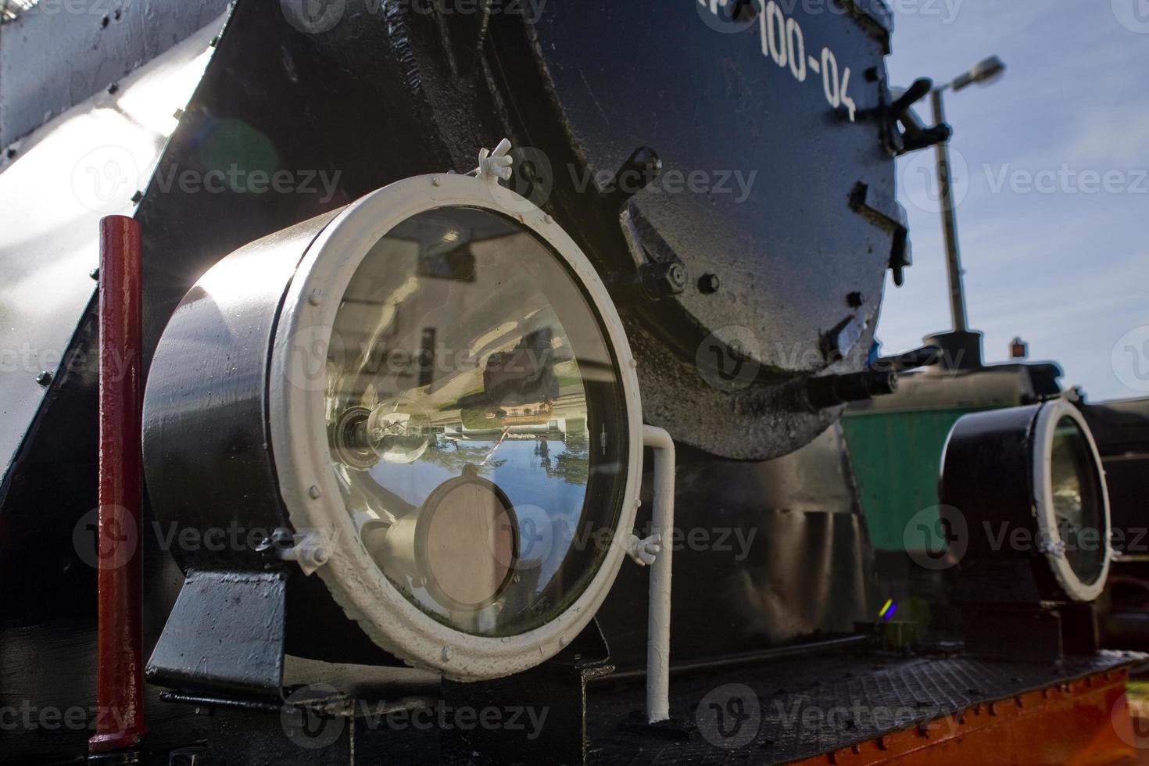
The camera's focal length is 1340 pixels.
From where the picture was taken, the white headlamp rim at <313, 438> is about 3ft away.
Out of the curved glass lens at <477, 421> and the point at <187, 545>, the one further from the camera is the curved glass lens at <477, 421>.
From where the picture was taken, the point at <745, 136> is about 6ft away.
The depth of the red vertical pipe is 4ft.
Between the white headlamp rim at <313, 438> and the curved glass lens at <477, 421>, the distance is 1ft.
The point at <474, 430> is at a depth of 4ft.
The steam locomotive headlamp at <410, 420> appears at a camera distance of 4ft.
